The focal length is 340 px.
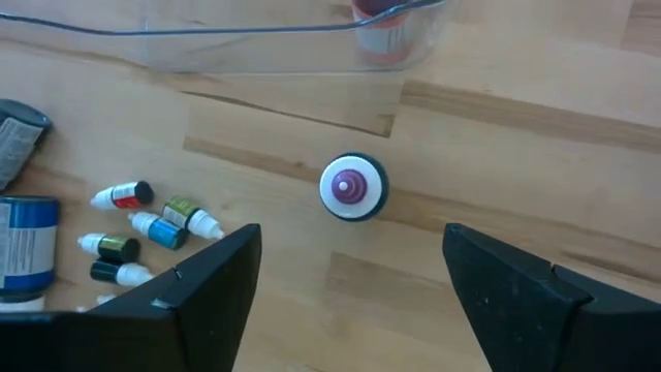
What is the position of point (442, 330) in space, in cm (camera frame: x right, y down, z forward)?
(7.8, 10.0, 23.2)

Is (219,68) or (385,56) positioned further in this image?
(219,68)

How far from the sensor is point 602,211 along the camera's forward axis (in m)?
0.216

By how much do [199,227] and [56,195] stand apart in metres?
0.145

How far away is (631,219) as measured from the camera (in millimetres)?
213

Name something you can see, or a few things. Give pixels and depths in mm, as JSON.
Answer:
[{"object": "purple bottle", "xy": [352, 186], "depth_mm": 141}]

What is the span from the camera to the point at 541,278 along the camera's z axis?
6.9 centimetres

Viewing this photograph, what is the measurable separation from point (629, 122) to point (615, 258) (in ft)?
0.289

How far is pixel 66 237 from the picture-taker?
282 millimetres

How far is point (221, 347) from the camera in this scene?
76mm

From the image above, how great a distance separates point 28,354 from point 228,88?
248 millimetres

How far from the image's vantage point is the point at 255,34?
256 mm

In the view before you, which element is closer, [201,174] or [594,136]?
[594,136]

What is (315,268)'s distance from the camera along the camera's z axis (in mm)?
247

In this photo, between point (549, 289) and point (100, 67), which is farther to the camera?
point (100, 67)

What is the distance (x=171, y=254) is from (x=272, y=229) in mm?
86

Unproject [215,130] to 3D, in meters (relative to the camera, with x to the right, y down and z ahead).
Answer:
(-0.089, -0.043, 0.261)

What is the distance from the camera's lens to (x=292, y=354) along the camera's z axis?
0.249 m
